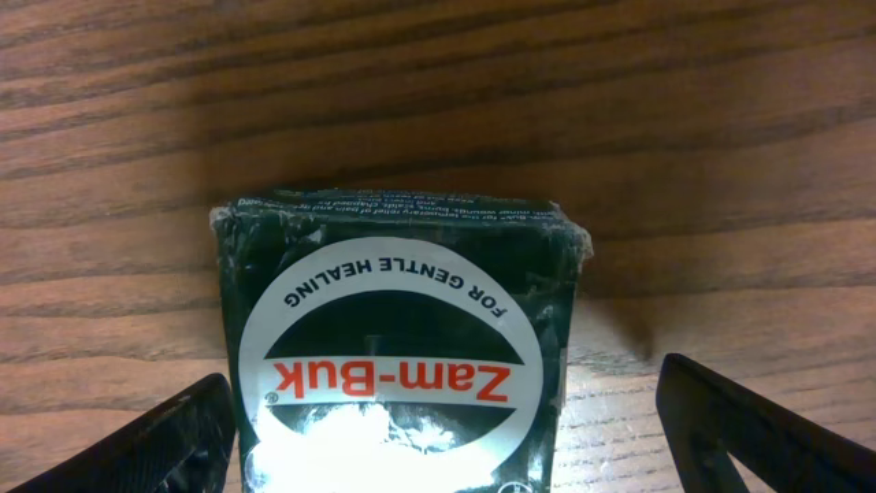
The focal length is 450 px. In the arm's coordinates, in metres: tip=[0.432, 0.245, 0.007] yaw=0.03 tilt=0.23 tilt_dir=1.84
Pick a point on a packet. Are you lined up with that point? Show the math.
Packet: at (400, 289)
Spot straight below the gripper: (433, 407)
Error right in the image ~ -0.005 m
Error up in the image ~ 0.030 m
Image right, in the arm's axes = (cos(yaw), sin(yaw)) = (cos(0.03), sin(0.03)) = (1.000, 0.030)
Image up, in the arm's axes = (-sin(yaw), cos(yaw)) = (-0.030, 1.000)
Move = error right * image right + error up * image up = -0.005 * (1.000, 0.030) + 0.030 * (-0.030, 1.000) = (-0.006, 0.030) m
Goal = tip + move = (0.432, 0.245) + (-0.006, 0.030) = (0.426, 0.275) m
Distance to move = sqrt((-0.006)**2 + 0.030**2) = 0.031 m
Lined up (within 0.02 m)? 0.031 >= 0.02, so no
